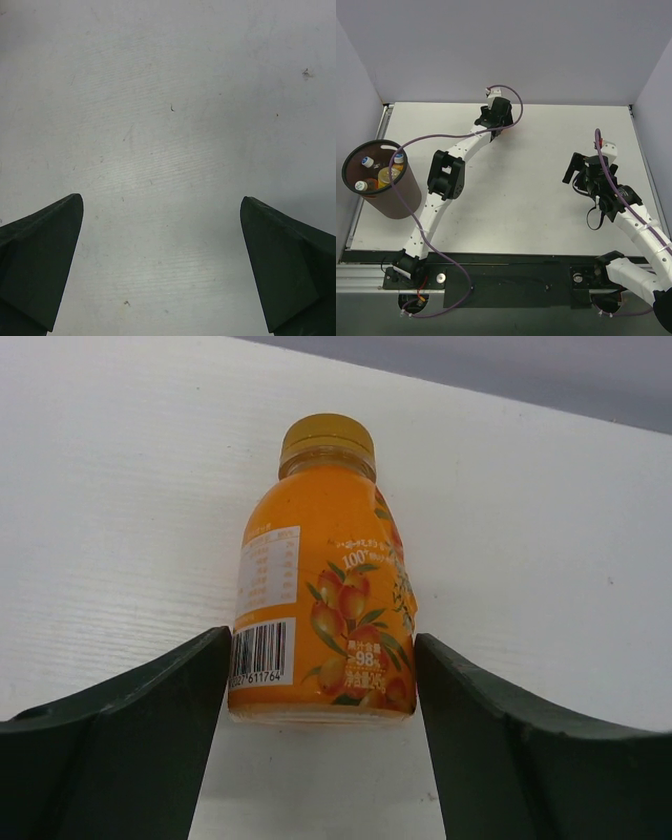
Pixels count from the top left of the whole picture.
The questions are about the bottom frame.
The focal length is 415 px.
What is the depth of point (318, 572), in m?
0.125
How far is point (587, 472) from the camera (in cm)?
22.4
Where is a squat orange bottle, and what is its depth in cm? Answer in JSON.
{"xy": [321, 599], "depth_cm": 12.2}
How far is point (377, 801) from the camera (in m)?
0.184
